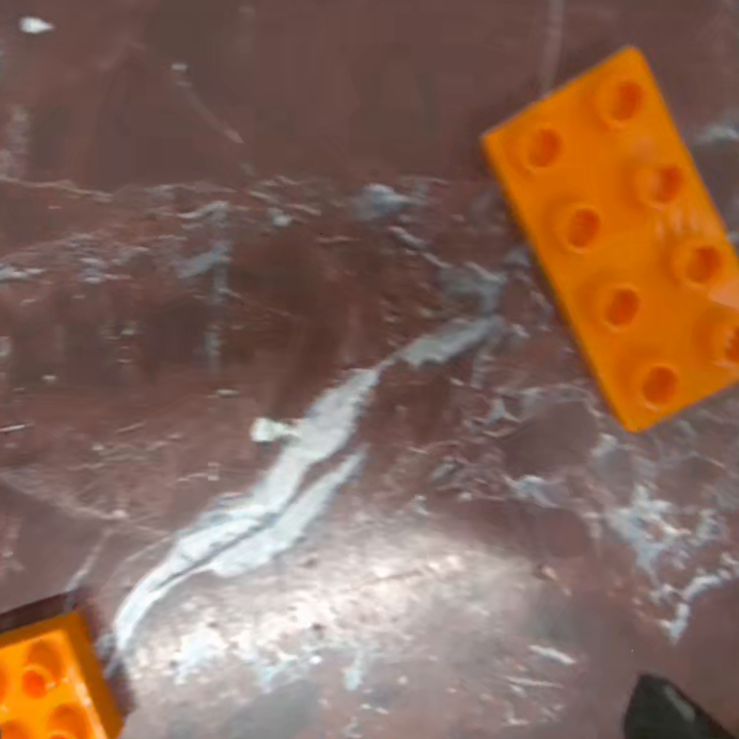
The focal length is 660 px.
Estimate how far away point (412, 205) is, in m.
0.14
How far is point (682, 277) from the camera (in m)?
0.12
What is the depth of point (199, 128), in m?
0.15
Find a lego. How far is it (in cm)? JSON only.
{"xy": [594, 166], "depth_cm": 12.8}
